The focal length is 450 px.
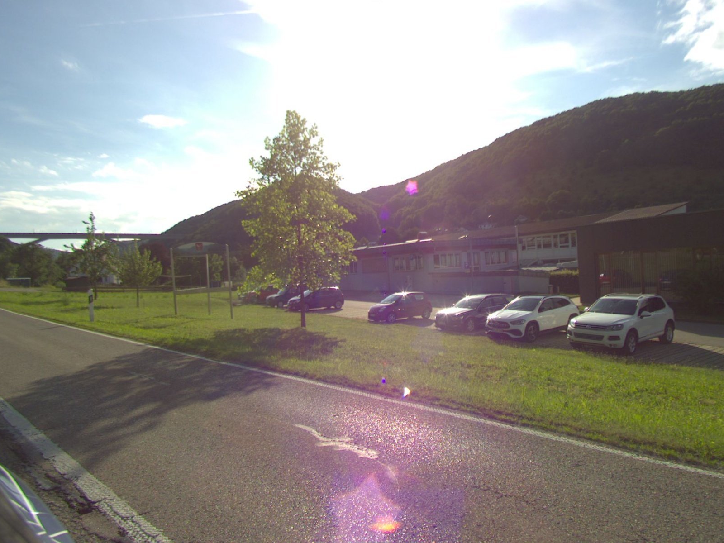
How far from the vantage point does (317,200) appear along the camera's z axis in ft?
50.4

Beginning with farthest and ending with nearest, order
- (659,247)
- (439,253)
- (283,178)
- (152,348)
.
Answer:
1. (439,253)
2. (659,247)
3. (283,178)
4. (152,348)

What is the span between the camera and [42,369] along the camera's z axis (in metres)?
7.47

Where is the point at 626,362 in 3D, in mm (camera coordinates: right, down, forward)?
(7303, 2437, 12186)

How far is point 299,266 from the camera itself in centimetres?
1599

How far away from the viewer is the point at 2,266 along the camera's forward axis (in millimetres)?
81489

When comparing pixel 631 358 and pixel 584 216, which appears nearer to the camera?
pixel 631 358

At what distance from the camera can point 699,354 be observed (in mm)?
13456

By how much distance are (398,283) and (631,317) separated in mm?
33867

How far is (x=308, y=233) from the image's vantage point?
61.7ft

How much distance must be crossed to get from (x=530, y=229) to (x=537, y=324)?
4377cm

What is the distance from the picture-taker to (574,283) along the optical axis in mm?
39143

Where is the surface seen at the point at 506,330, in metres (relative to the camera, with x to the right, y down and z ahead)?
(5.30, 2.10, 16.38)

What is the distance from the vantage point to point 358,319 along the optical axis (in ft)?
82.6

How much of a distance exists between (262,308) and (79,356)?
2733 cm

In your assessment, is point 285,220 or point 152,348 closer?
point 152,348

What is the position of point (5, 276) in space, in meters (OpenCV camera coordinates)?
(-61.91, 0.77, 81.05)

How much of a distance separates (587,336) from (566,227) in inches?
1567

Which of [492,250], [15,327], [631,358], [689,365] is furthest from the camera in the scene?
[492,250]

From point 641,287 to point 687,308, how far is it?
272 cm

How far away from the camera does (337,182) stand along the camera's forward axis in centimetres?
1623

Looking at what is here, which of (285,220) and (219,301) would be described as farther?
(219,301)

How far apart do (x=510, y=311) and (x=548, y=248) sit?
39375mm
